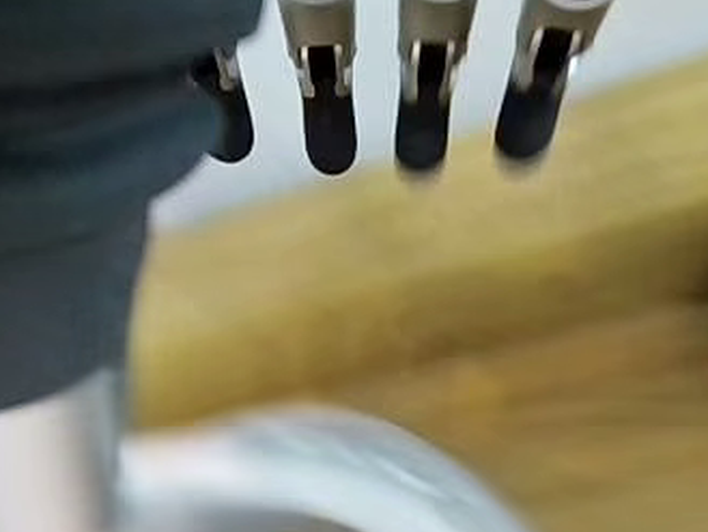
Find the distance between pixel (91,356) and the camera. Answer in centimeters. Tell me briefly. The depth is 6.4 centimetres.
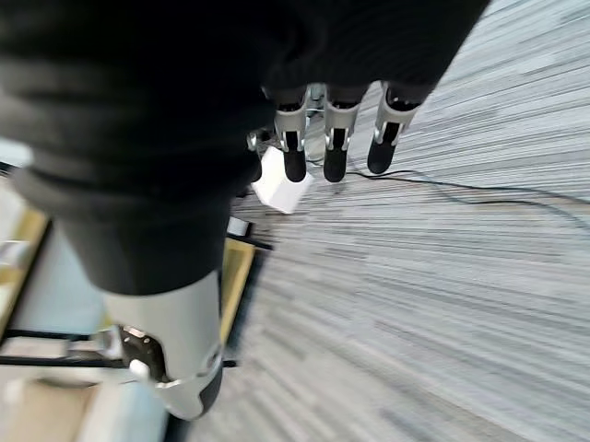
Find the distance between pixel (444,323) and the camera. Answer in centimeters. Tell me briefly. The depth is 66.7 centimetres.
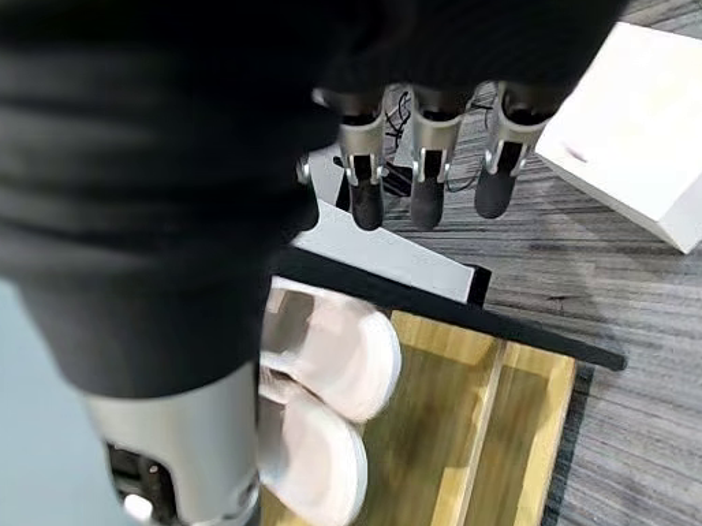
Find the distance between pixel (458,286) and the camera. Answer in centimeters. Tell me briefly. The depth is 82.9 centimetres.
